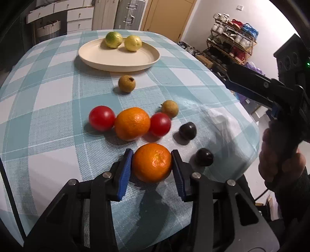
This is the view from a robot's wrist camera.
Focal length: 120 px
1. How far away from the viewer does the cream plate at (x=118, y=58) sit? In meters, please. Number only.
0.279
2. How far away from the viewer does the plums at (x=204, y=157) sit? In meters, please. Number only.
0.154
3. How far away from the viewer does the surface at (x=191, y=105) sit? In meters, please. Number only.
0.239
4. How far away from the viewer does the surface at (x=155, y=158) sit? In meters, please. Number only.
0.102
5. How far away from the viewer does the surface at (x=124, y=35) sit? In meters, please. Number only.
0.440
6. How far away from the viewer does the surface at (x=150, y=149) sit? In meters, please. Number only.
0.108
